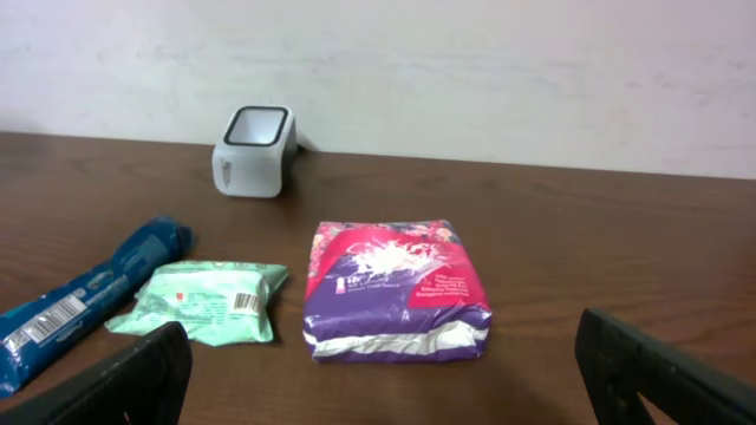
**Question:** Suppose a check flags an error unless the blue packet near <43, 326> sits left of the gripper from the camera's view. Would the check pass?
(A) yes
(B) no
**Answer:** (A) yes

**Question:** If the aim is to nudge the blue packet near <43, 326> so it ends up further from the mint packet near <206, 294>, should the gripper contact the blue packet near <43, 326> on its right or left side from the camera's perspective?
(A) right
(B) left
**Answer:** (A) right

